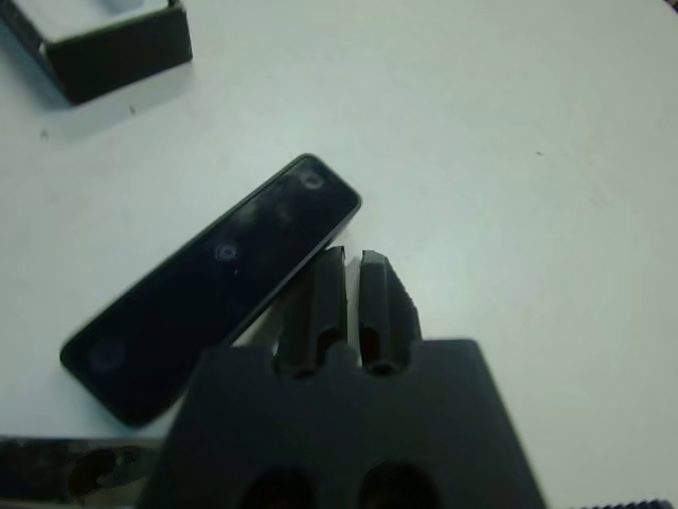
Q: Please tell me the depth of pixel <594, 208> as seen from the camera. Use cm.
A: 14.4
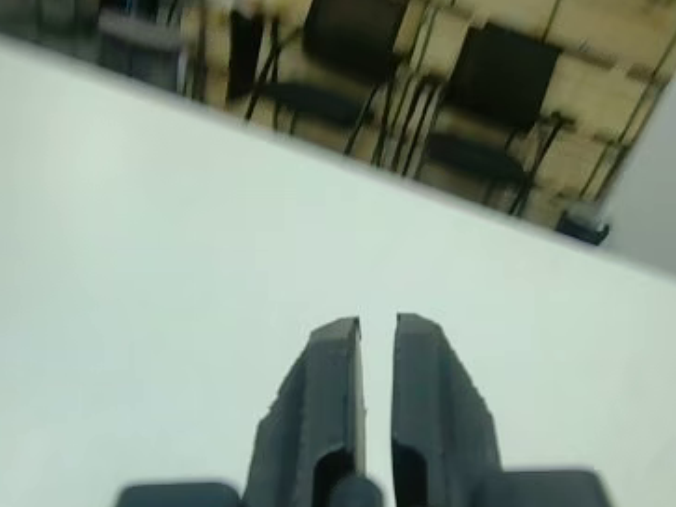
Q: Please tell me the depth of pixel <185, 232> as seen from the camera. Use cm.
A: 37.9
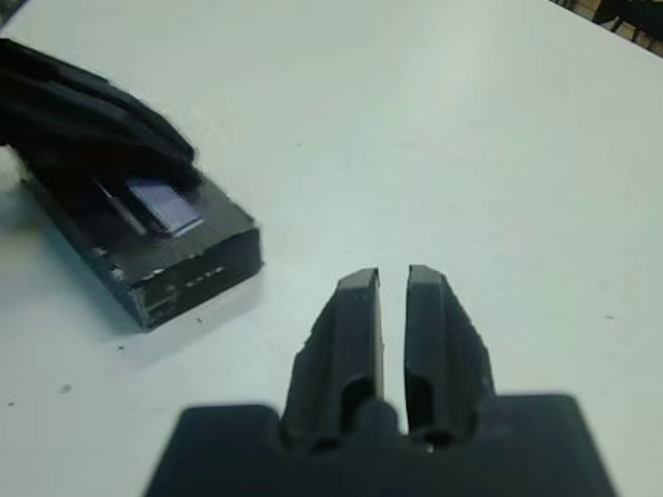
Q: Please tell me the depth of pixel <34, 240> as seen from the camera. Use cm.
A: 21.3
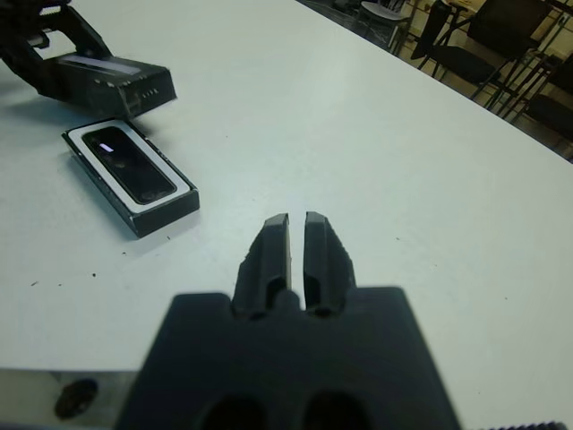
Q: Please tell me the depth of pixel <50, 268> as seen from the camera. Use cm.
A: 16.3
